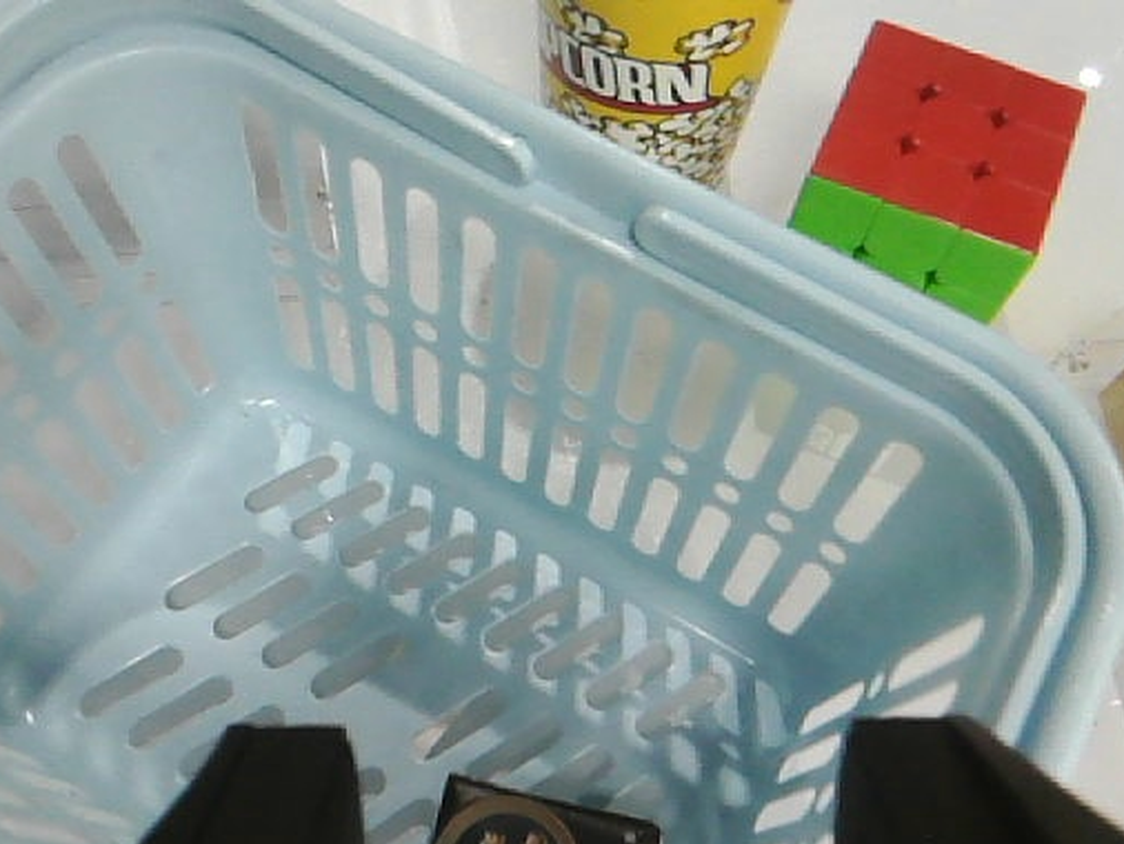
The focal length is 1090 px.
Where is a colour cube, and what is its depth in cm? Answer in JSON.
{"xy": [940, 165], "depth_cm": 41.1}
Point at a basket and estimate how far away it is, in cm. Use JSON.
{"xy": [318, 389], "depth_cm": 43.4}
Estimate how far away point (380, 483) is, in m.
0.434
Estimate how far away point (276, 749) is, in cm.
10.6
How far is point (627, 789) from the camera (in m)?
0.389
